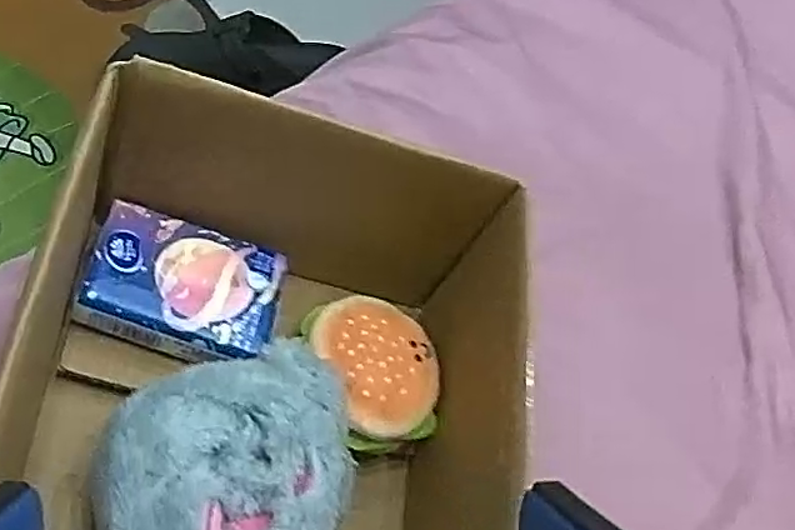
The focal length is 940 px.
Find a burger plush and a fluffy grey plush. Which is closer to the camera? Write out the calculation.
Burger plush: at (374, 366), depth ≈ 32.3 cm
Fluffy grey plush: at (219, 479), depth ≈ 26.6 cm
Compare the depths: 26.6 < 32.3
Closer: fluffy grey plush
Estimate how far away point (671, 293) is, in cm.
42.2
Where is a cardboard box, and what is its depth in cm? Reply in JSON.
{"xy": [476, 441], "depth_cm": 29.3}
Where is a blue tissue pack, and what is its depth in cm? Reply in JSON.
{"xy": [181, 283], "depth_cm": 33.2}
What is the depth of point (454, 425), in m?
0.314
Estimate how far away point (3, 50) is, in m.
1.008
